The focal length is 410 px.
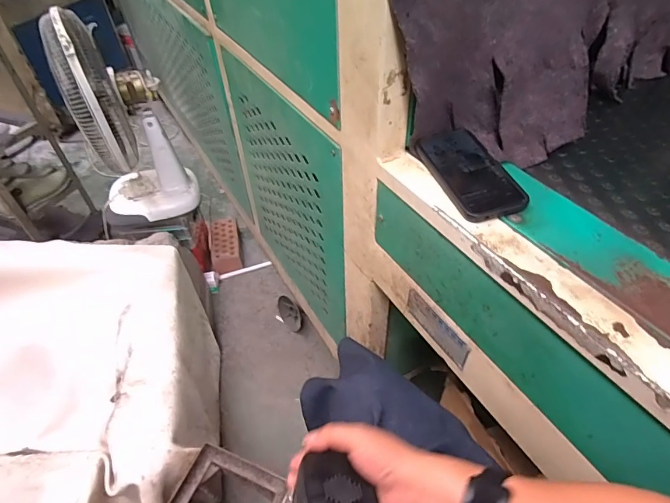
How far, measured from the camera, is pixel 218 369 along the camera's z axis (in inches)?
51.14

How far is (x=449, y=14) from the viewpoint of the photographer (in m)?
0.45

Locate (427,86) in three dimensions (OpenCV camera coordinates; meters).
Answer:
(0.111, -0.197, 0.483)

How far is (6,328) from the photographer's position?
1440 mm

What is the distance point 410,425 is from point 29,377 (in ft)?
3.52

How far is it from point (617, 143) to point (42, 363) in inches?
53.29

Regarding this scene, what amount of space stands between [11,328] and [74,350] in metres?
0.58

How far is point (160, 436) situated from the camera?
0.86m

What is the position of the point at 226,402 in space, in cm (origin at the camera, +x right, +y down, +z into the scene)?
(-33.1, 46.2, 126.1)

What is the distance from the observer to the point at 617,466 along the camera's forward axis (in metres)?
0.40

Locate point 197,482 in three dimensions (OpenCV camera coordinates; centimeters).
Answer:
(-29.1, 49.1, 87.7)

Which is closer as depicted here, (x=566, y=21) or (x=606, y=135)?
(x=566, y=21)

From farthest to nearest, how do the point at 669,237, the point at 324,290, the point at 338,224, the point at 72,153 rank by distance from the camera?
the point at 72,153 → the point at 324,290 → the point at 338,224 → the point at 669,237

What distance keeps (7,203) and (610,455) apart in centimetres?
169.1

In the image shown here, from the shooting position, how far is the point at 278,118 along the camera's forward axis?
840mm

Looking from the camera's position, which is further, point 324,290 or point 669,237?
point 324,290

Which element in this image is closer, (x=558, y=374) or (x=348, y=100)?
(x=558, y=374)

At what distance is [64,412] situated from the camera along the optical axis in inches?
40.17

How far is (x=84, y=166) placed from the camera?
228.1cm

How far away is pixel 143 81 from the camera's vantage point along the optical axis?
113.6 centimetres

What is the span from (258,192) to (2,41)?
5.481 ft

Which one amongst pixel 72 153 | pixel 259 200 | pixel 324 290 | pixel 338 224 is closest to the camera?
pixel 338 224

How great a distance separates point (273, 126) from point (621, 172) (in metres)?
0.65
